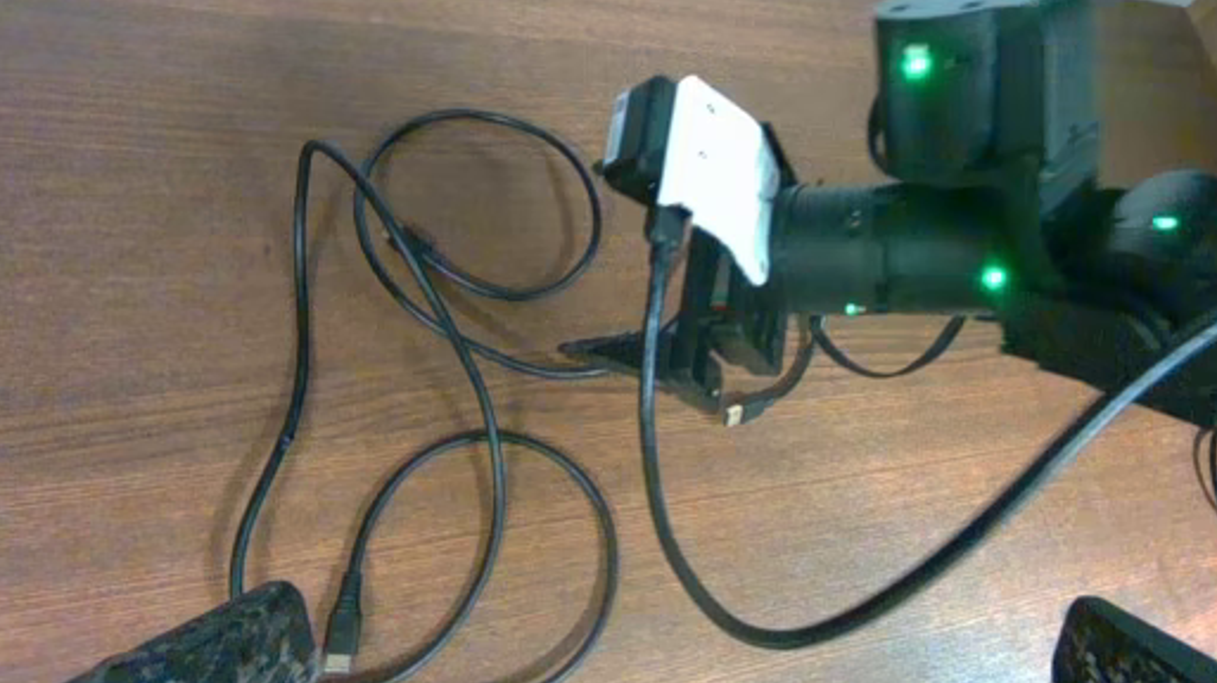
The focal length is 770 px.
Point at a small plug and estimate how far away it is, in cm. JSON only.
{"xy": [342, 641], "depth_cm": 36.5}
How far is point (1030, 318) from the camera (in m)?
0.264
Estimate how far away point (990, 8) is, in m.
0.241
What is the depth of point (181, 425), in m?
0.380
